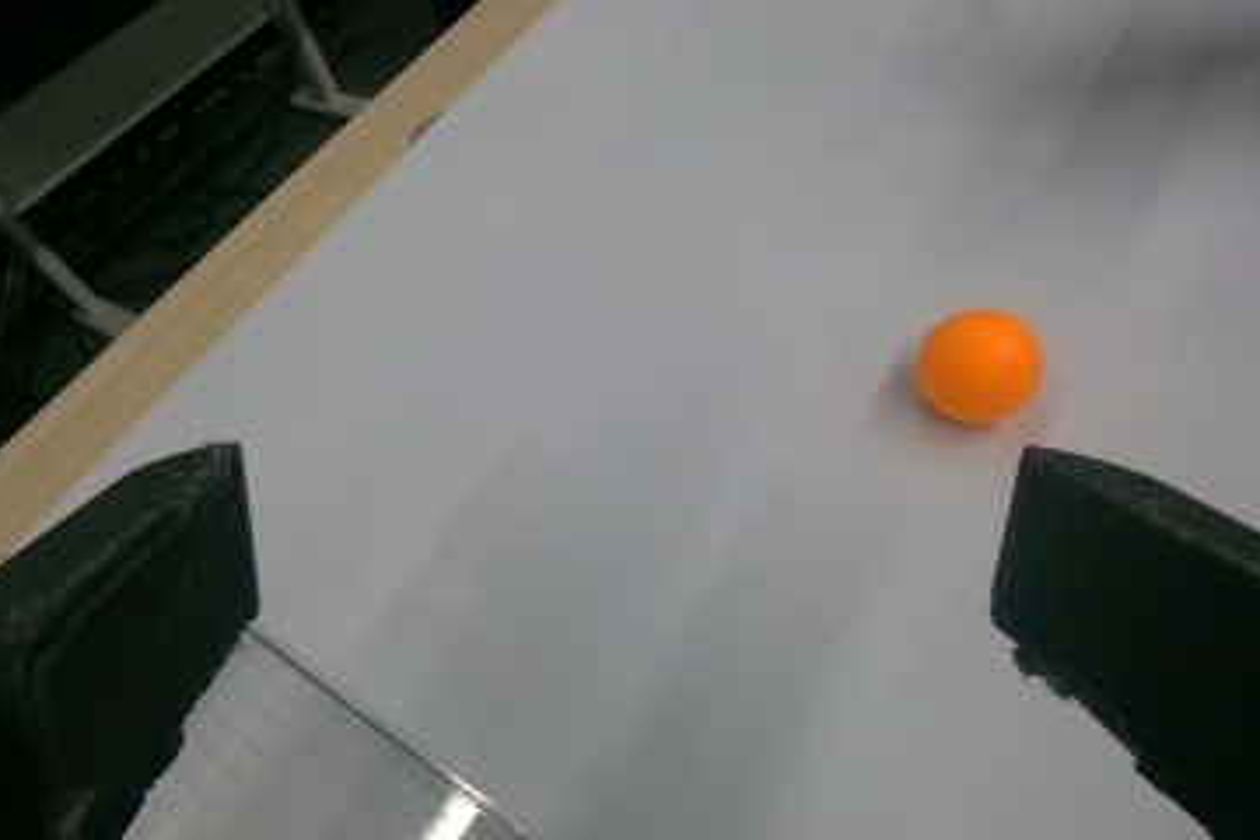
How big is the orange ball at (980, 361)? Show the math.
Physical size ≈ 3.9 cm
Endpoints: (980, 309), (980, 421)
Apparent size = 421 - 309 = 112 px
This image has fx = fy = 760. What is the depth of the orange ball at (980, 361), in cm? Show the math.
Depth = focal length × physical size / apparent size = 760 × 3.9 / 112 = 26.5 cm
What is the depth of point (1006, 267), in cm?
31.7
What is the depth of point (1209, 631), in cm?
6.4
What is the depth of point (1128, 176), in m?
0.330
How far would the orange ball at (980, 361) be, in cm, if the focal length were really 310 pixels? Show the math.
Depth = focal length × physical size / apparent size = 310 × 3.9 / 112 = 10.8 cm
